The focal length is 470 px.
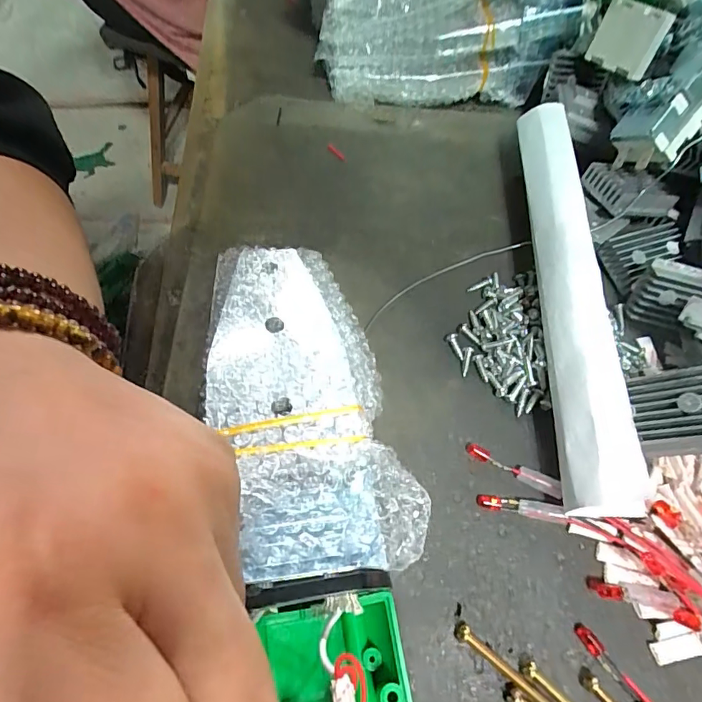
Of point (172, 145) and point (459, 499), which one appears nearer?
point (459, 499)

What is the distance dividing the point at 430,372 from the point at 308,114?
7.54 inches

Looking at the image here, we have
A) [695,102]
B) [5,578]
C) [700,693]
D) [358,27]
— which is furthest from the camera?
[358,27]

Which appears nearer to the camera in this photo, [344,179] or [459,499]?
[459,499]

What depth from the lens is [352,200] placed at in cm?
27.1

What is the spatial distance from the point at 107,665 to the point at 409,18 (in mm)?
338

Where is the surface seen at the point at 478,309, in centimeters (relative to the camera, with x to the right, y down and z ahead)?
(6.5, -2.2, 24.0)

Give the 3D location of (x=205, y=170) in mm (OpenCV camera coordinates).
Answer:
(-86, -107, 277)

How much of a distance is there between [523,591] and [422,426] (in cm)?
7.5

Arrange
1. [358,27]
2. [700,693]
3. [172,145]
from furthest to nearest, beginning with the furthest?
1. [172,145]
2. [358,27]
3. [700,693]

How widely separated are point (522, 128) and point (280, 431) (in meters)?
0.240

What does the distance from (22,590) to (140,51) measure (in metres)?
0.983

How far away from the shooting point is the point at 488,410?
0.703ft

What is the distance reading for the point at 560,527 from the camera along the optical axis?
19.0 centimetres

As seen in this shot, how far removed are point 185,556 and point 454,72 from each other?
1.078ft

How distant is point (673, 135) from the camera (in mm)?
238

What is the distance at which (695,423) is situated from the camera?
181mm

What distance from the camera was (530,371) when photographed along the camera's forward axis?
0.710 ft

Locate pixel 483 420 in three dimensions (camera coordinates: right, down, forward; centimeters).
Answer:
(6.0, 3.2, 21.2)

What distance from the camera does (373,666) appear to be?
0.152 m

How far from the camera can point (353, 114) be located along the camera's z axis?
0.304 meters

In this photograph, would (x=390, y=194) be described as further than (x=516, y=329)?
Yes

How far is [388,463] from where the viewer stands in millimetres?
165
